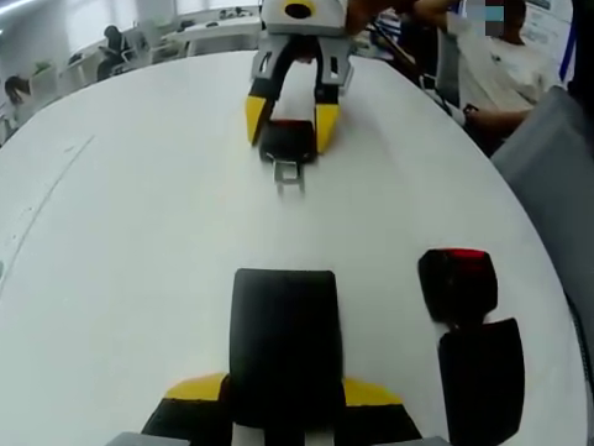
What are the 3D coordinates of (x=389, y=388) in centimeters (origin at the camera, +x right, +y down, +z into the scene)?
(5.3, 8.7, 11.5)

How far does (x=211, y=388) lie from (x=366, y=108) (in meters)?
0.38

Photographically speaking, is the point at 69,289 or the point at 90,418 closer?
the point at 90,418

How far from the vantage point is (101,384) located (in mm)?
97

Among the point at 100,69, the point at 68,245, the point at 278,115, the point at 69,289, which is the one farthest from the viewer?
the point at 100,69

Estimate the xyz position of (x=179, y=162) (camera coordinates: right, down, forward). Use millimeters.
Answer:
(-112, -62, 232)

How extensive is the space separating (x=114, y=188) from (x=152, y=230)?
8.4cm

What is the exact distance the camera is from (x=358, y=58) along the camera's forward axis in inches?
25.12

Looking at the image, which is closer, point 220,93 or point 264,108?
point 264,108

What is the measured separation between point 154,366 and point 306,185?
17.3 cm

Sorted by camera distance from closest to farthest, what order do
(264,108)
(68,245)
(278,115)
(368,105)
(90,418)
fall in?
(90,418) < (68,245) < (264,108) < (278,115) < (368,105)

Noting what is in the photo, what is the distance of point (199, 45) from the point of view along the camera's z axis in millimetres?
1953

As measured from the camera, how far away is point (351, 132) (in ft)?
0.95

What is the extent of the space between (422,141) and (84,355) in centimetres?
40.2

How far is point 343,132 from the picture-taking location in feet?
0.95

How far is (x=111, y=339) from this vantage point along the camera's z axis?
11.7cm

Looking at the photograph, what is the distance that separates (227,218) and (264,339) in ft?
0.34

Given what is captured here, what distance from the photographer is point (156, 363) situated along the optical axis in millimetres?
113

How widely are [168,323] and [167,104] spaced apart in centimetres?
34.3

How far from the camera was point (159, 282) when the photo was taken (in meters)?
0.15

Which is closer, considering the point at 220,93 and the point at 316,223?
the point at 316,223

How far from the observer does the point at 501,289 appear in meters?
0.16

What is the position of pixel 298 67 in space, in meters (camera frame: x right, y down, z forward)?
(0.008, -0.332, 0.487)
